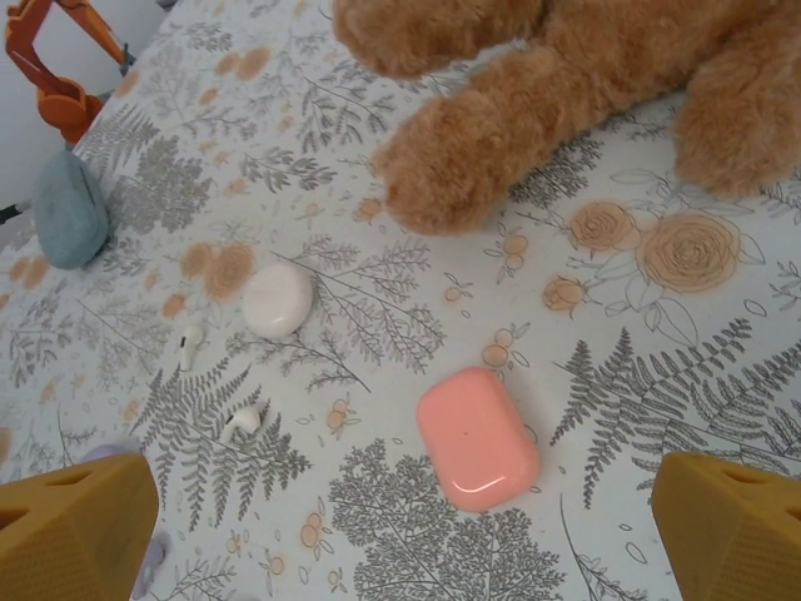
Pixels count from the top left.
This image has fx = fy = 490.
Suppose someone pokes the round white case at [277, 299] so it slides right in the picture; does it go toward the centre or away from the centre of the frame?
toward the centre
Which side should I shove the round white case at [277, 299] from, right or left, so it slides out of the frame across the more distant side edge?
left
